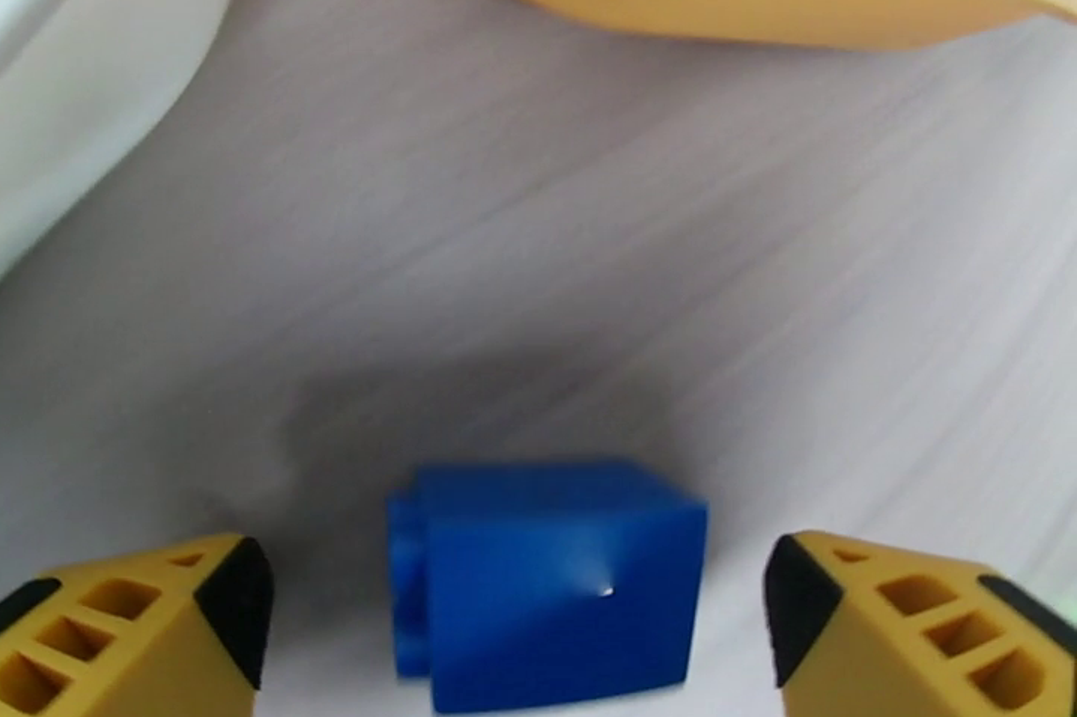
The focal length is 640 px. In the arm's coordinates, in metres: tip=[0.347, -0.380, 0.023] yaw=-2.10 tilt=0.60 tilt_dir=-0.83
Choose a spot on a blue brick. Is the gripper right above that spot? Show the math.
Blue brick: pixel (544, 581)
Spot straight below the gripper: (509, 592)
Error right in the picture ≈ 0.000 m
Error up in the picture ≈ 0.010 m
Picture right, in the arm's axes = (cos(yaw), sin(yaw)) = (cos(-2.10), sin(-2.10)) = (-0.505, -0.863)
Picture up, in the arm's axes = (-sin(yaw), cos(yaw)) = (0.863, -0.505)
Move = error right × picture right + error up × picture up = 0.000 × (-0.505, -0.863) + 0.010 × (0.863, -0.505) = (0.009, -0.005) m
Goal = tip + move = (0.347, -0.380) + (0.009, -0.005) = (0.356, -0.385) m
Distance to move = √(0.009² + (-0.005)²) = 0.010 m
Lined up (within 0.02 m)? 0.010 < 0.02, so yes
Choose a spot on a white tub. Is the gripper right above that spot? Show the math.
White tub: pixel (59, 126)
Spot straight below the gripper: (509, 592)
Error right in the picture ≈ -0.062 m
Error up in the picture ≈ 0.064 m
Picture right, in the arm's axes = (cos(yaw), sin(yaw)) = (cos(-2.10), sin(-2.10)) = (-0.505, -0.863)
Picture up, in the arm's axes = (-sin(yaw), cos(yaw)) = (0.863, -0.505)
Move = error right × picture right + error up × picture up = -0.062 × (-0.505, -0.863) + 0.064 × (0.863, -0.505) = (0.087, 0.021) m
Goal = tip + move = (0.347, -0.380) + (0.087, 0.021) = (0.434, -0.359) m
Distance to move = √(0.087² + 0.021²) = 0.089 m
Lined up (within 0.02 m)? 0.089 ≥ 0.02, so no
